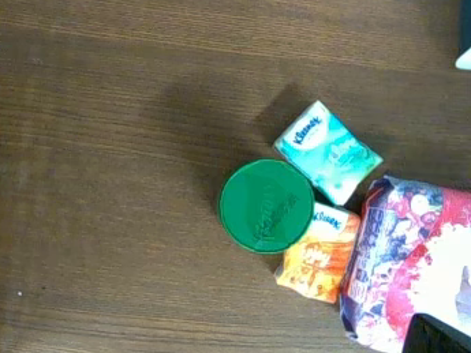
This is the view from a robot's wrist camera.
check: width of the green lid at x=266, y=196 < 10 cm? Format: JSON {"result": true}
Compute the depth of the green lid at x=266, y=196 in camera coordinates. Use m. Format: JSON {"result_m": 0.310}
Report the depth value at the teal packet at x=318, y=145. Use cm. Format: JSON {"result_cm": 36.0}
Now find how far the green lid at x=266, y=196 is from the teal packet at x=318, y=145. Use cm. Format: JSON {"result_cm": 8.2}
